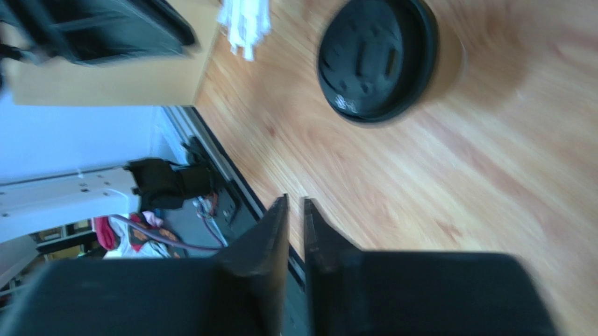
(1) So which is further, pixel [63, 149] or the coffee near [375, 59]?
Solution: pixel [63, 149]
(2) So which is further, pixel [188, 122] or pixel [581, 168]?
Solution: pixel [188, 122]
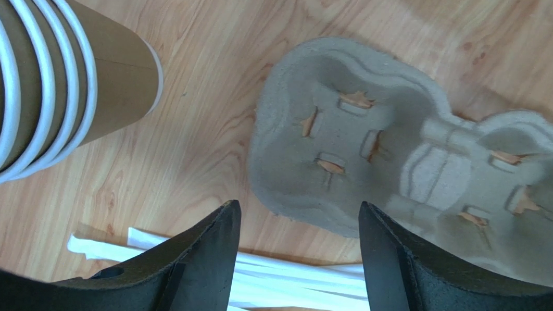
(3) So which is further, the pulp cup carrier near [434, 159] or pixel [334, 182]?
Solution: pixel [334, 182]
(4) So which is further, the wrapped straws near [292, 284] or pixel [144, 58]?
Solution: the wrapped straws near [292, 284]
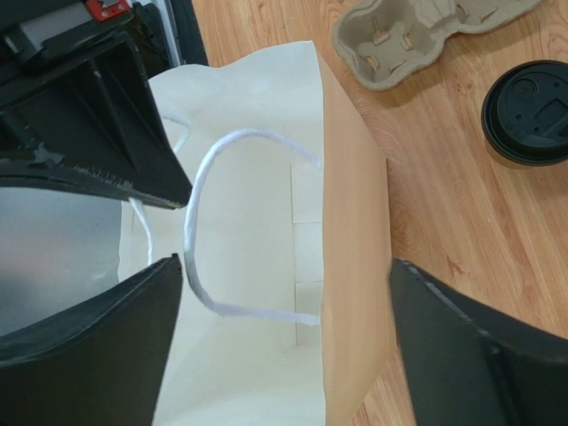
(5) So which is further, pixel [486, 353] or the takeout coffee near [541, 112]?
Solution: the takeout coffee near [541, 112]
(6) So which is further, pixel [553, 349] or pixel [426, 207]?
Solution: pixel [426, 207]
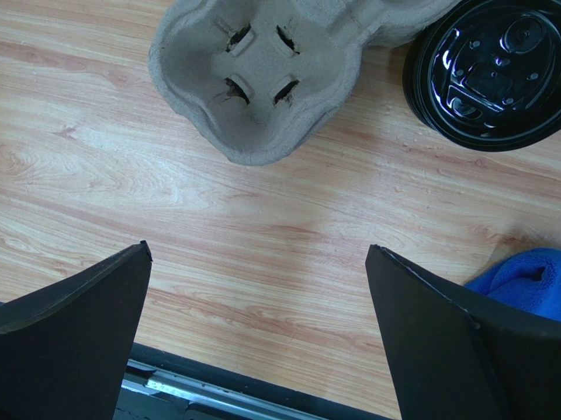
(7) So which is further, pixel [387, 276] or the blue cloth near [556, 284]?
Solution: the blue cloth near [556, 284]
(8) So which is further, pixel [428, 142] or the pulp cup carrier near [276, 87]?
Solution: pixel [428, 142]
